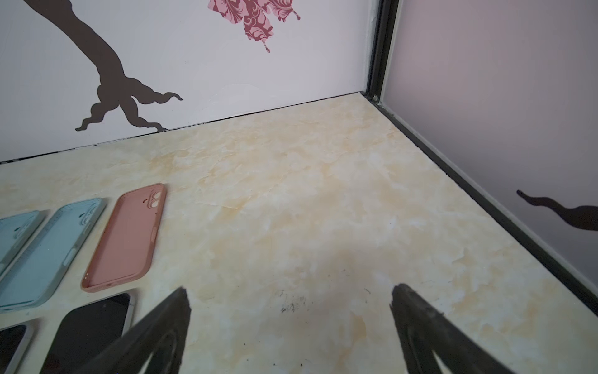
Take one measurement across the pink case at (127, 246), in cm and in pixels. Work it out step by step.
Real size: about 15.7 cm
Edge pixels: (110, 287), (154, 184)
Apparent size = sqrt((154 - 110)^2 + (287 - 184)^2) = 112 px
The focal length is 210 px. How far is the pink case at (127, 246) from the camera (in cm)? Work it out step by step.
Depth = focal length * real size / apparent size = 210 * 15.7 / 112 = 29.4 cm
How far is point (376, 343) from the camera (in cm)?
18.6
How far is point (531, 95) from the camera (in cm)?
25.7
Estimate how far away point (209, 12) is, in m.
0.43
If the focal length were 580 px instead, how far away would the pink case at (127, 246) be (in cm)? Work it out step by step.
Depth = focal length * real size / apparent size = 580 * 15.7 / 112 = 81.3 cm
